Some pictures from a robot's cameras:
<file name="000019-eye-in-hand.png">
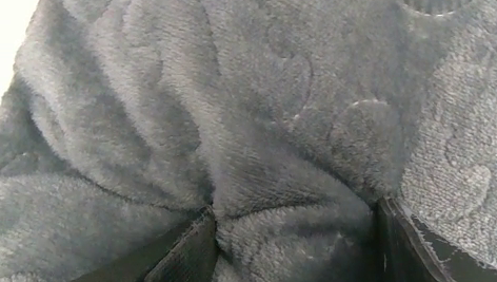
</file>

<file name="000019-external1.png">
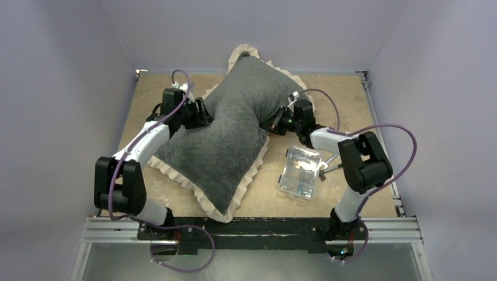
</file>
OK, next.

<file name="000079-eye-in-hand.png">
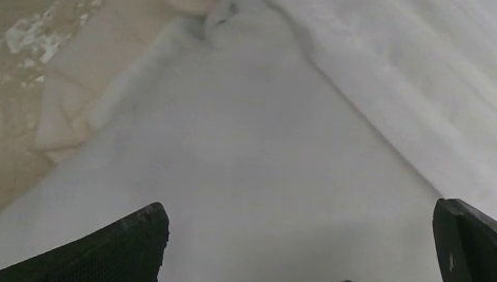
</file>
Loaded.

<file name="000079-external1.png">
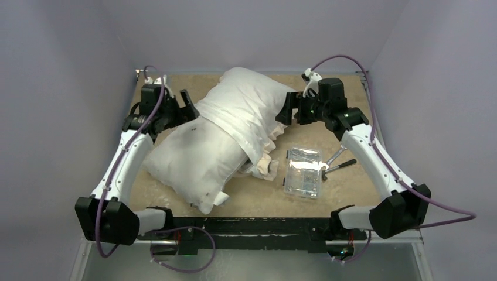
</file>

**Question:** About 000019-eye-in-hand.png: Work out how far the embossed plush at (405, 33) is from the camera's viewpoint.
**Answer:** 13.2 cm

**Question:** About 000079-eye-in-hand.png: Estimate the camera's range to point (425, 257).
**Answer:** 18.3 cm

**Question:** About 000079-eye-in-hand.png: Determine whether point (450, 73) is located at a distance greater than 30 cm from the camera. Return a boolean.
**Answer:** false

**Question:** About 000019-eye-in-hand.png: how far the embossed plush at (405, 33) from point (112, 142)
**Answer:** 9.0 cm

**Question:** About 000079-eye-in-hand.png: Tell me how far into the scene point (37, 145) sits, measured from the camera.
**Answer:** 31.9 cm

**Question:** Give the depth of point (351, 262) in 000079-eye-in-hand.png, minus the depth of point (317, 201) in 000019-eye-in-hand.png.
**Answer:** 6.6 cm

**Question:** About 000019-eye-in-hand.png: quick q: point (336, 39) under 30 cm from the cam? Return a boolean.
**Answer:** true

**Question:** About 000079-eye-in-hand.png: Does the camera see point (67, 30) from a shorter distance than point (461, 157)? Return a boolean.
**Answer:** false

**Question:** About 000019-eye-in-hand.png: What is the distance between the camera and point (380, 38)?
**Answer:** 12.9 cm

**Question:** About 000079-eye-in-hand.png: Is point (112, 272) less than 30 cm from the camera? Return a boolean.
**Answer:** true

